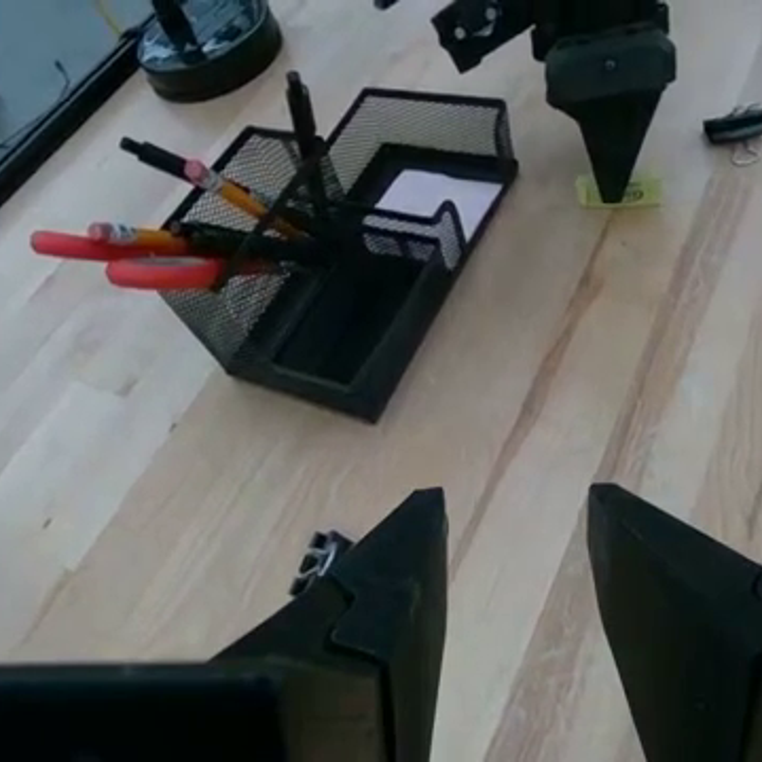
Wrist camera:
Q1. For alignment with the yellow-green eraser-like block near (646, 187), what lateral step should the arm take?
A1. Right by 11 centimetres.

